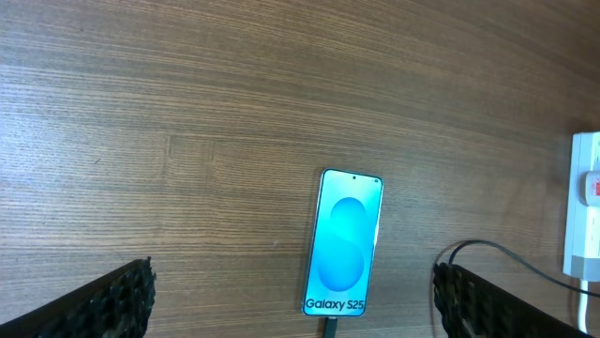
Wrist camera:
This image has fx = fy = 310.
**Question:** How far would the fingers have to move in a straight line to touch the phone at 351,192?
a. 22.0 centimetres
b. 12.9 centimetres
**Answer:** a

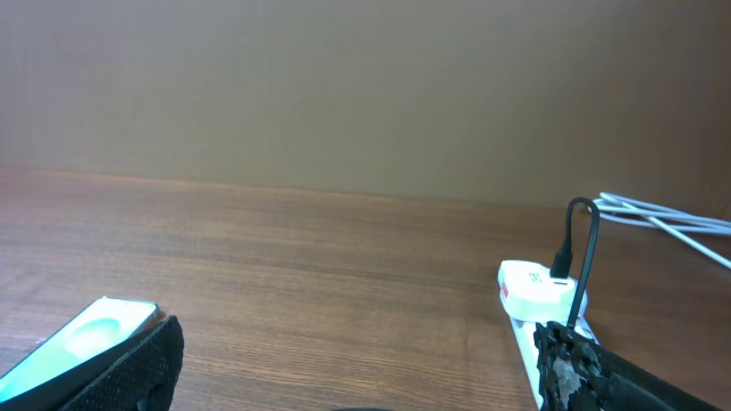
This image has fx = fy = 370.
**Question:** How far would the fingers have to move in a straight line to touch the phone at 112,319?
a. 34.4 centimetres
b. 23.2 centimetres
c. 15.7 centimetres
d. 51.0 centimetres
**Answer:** a

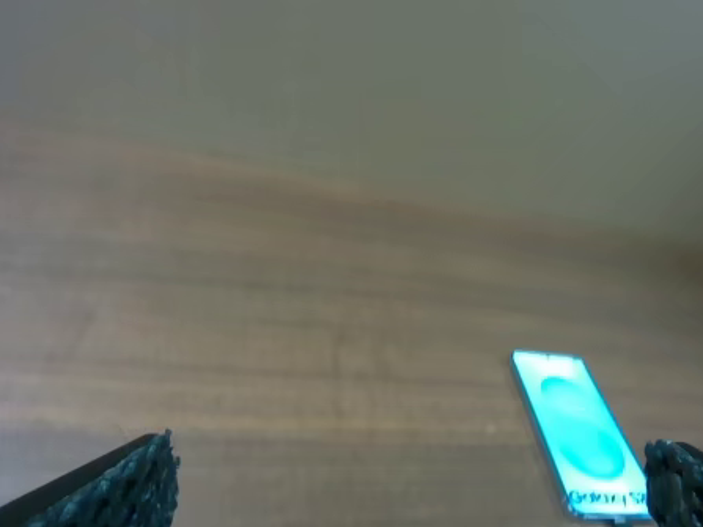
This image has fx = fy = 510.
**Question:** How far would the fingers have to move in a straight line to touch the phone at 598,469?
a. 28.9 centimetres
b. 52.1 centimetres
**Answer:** a

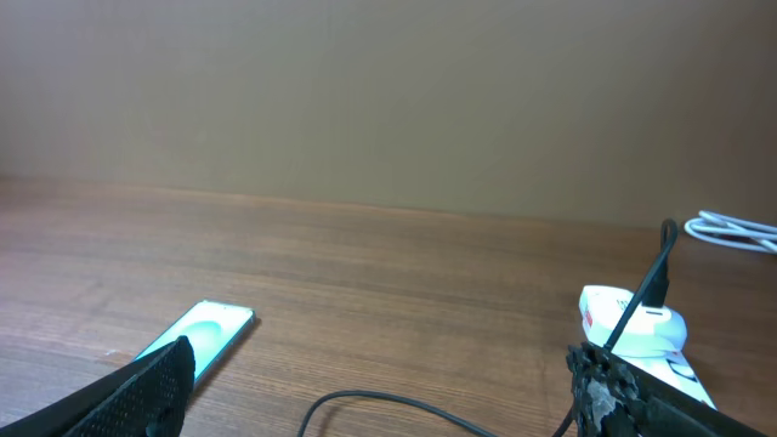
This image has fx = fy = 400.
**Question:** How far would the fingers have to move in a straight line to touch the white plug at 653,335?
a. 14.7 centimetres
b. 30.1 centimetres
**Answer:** b

